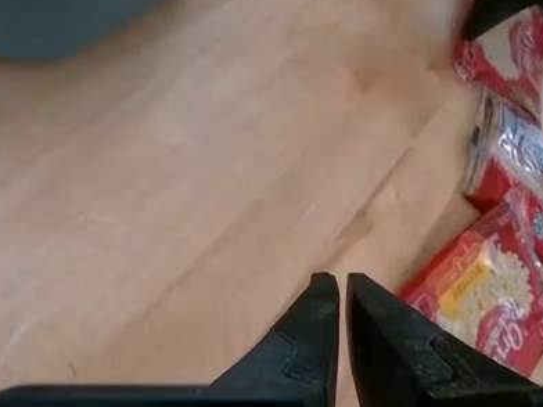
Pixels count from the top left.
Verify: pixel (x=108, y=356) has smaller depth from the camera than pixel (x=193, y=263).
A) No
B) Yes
B
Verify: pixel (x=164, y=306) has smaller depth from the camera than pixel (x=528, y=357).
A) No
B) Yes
B
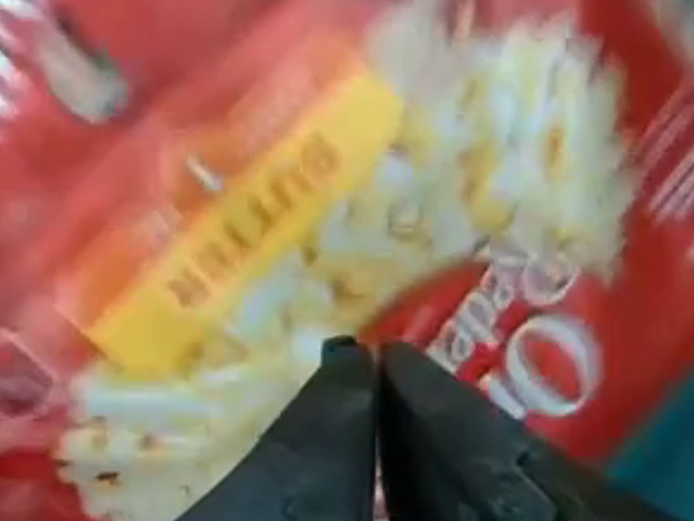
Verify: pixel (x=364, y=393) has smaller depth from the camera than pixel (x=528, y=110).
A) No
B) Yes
B
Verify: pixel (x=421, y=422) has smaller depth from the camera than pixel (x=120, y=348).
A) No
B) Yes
B
